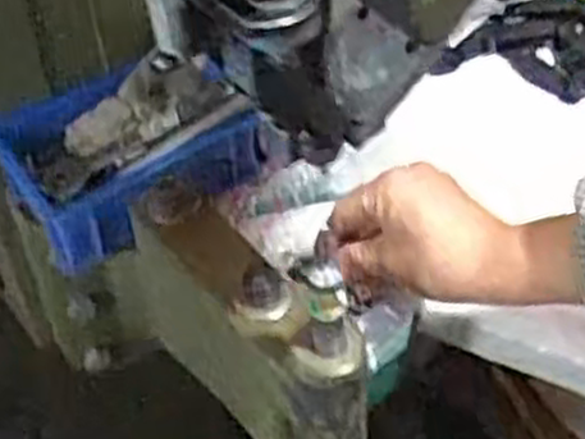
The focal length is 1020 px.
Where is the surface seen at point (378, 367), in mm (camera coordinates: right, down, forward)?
(47, 82, 569)

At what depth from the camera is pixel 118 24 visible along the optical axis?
618 millimetres

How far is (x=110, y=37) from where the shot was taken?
2.049 ft

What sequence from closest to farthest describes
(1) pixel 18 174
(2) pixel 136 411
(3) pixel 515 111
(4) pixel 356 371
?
(4) pixel 356 371, (1) pixel 18 174, (3) pixel 515 111, (2) pixel 136 411

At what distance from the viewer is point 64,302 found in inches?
26.66

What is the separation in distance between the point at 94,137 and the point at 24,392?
0.580 metres

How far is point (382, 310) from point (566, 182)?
0.311 m

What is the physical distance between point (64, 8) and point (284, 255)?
0.207 meters

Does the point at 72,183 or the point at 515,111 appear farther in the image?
the point at 515,111

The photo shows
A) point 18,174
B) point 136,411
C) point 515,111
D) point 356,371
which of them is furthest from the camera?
point 136,411

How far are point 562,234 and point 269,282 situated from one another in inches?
5.87

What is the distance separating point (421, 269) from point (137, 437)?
0.718 m

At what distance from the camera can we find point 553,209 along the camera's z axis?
0.838 meters

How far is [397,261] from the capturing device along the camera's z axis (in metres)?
0.545

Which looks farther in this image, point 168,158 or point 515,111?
point 515,111

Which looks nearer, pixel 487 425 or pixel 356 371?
pixel 356 371

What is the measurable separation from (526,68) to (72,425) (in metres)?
0.640

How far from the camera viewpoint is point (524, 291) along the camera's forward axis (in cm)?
51.7

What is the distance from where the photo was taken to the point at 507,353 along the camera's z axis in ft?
2.181

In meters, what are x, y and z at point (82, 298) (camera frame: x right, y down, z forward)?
(-0.138, 0.052, 0.664)

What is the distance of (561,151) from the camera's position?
820 mm

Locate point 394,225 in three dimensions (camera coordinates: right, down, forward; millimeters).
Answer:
(54, 3, 538)

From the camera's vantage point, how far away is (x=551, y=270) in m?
0.511
